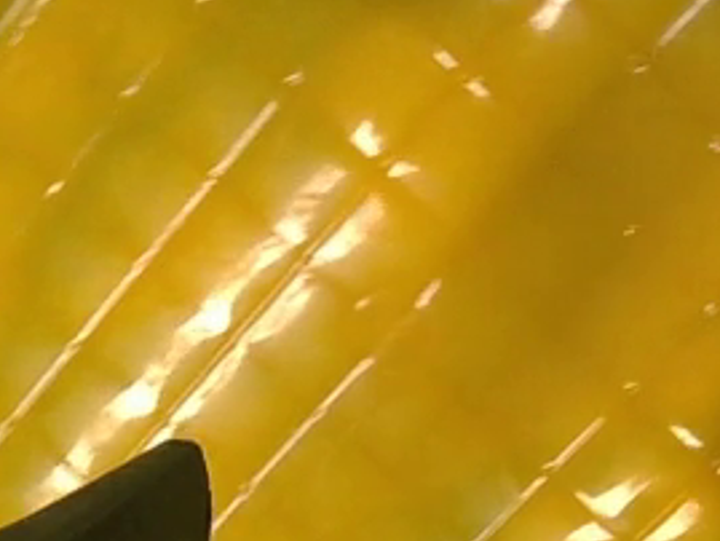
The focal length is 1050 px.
| pixel column 113, row 191 camera range (cm) | 25.2 |
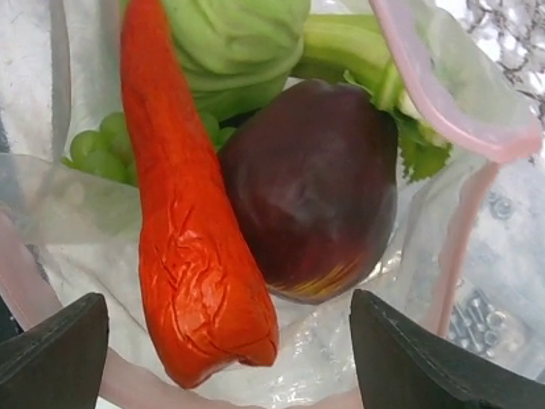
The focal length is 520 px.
| pixel column 172, row 193 camera range (cm) | 15.4 |
